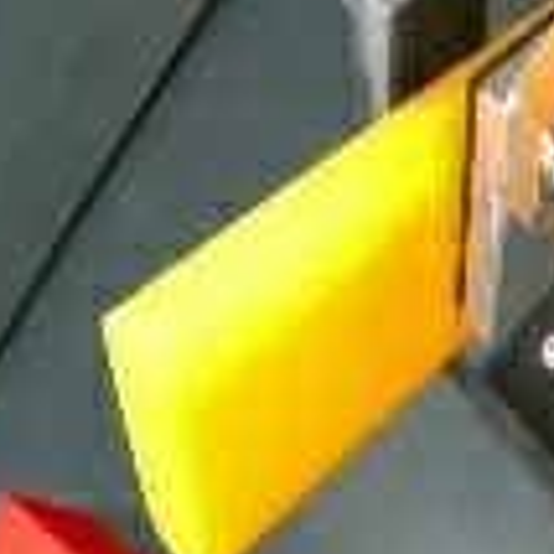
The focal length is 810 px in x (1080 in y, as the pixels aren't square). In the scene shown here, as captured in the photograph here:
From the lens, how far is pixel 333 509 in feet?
1.11

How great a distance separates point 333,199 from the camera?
0.424 feet

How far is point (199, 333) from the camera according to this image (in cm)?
11.5

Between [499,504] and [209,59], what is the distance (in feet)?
0.75

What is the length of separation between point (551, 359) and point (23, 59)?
0.28 metres

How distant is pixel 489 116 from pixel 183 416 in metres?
0.06

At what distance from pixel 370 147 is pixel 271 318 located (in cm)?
3.1

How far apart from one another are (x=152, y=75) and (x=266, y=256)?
32.5 cm

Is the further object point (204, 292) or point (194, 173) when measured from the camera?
point (194, 173)

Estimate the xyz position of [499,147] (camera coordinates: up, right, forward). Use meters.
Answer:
(0.015, 0.035, 0.125)

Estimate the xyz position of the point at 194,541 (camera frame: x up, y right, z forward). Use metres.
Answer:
(-0.030, -0.013, 0.125)

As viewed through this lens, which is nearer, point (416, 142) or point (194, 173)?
point (416, 142)

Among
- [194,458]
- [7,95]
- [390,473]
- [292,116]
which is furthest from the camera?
[7,95]

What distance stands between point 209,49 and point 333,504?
0.630 feet

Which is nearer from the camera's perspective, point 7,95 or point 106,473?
point 106,473

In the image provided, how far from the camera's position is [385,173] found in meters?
0.13

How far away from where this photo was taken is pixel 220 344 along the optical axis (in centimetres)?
11.6

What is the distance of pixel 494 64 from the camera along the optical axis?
0.467 ft

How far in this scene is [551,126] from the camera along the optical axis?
0.12 metres

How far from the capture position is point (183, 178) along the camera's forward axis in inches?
16.60

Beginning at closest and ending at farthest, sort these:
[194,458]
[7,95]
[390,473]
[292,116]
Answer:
[194,458], [390,473], [292,116], [7,95]

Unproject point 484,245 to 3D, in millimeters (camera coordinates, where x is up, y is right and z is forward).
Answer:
(4, 35, 135)

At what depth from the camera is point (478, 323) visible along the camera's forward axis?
142 mm
